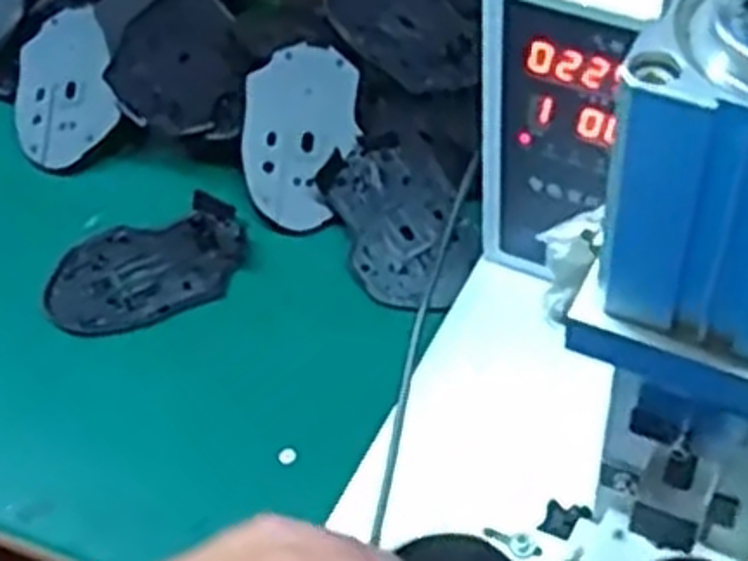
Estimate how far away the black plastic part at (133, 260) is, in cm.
64.8
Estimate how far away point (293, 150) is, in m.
0.670
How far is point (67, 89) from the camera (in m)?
0.706
